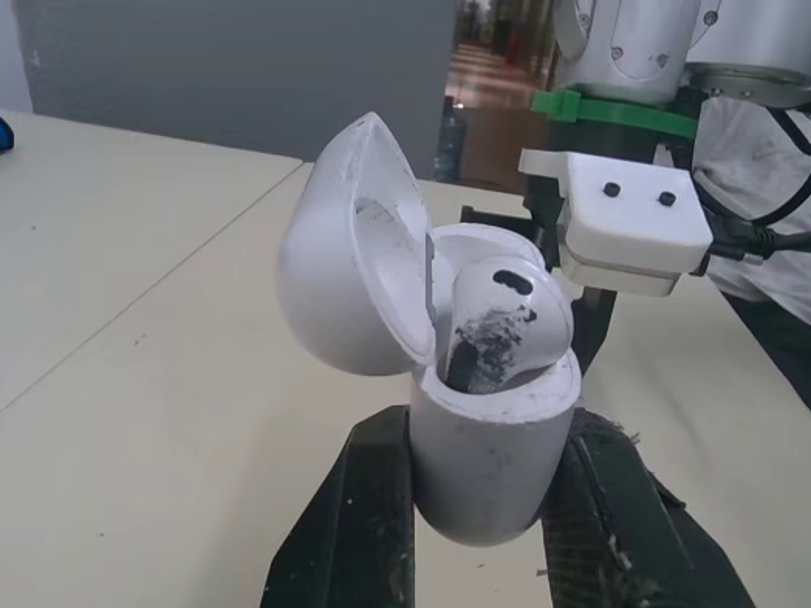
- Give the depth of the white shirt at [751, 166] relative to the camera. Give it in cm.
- about 95.7 cm
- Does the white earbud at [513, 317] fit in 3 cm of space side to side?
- yes
